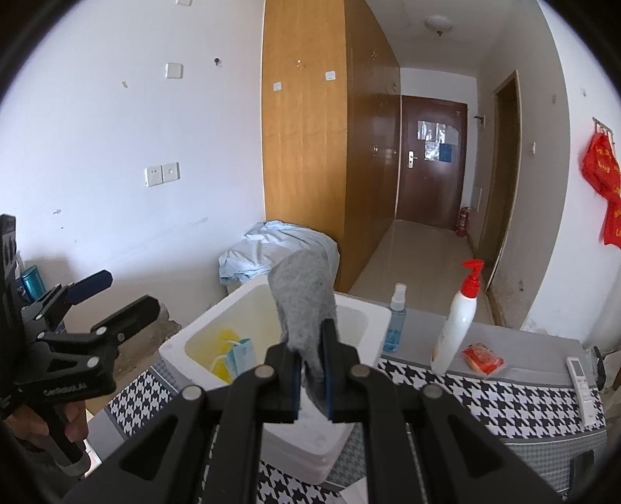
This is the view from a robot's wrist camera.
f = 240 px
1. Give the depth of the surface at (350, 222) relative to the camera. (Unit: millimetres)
approximately 1528 mm
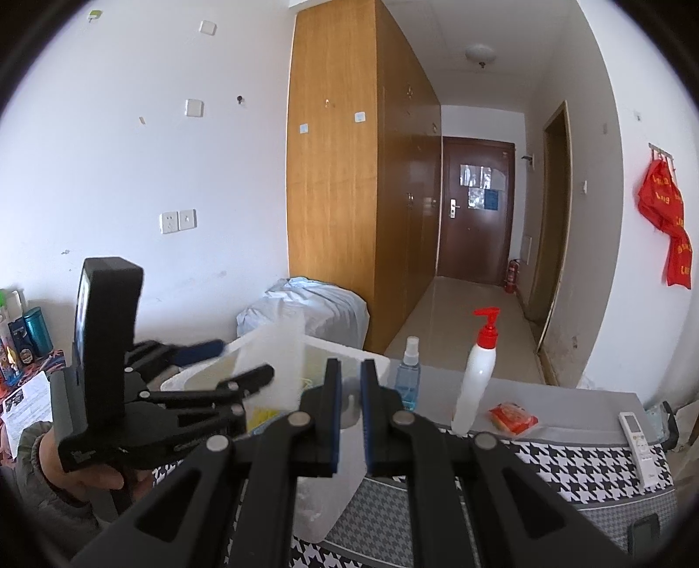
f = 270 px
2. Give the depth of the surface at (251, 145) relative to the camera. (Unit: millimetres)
approximately 1200 mm
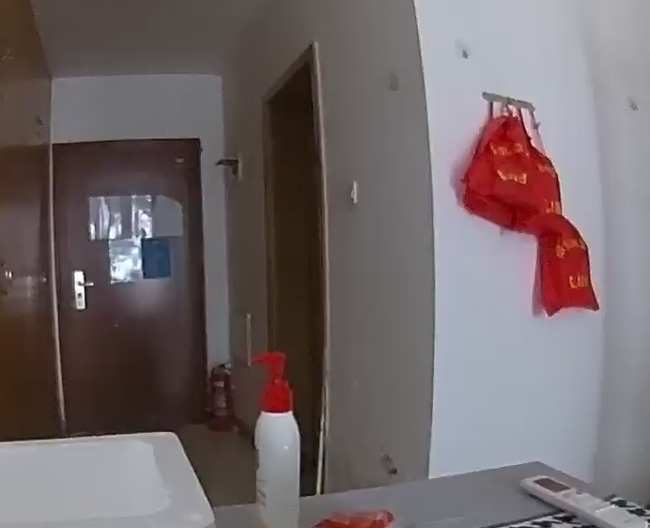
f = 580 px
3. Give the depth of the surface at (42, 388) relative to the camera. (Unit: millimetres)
approximately 2720 mm
